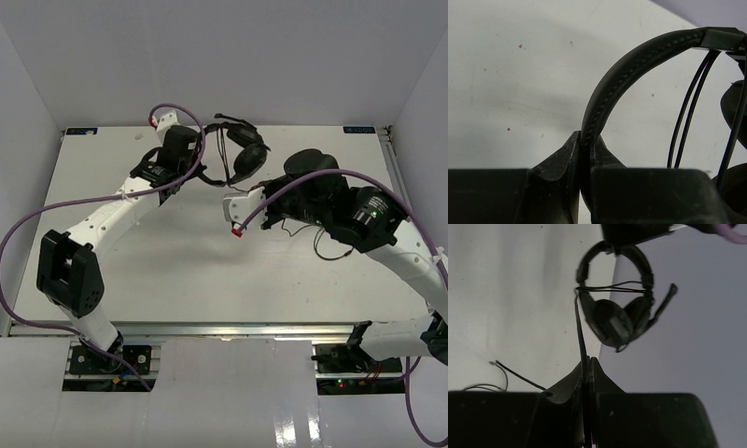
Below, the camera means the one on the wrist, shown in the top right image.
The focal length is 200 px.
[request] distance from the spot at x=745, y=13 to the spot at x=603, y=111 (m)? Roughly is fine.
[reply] 0.53 m
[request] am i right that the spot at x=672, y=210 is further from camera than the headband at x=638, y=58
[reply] No
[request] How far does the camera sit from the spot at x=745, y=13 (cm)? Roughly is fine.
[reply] 45 cm
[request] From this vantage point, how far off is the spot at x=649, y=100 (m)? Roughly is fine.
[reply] 0.43 m
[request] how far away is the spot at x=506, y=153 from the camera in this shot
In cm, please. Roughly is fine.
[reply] 31 cm
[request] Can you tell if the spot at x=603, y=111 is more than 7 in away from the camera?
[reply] No
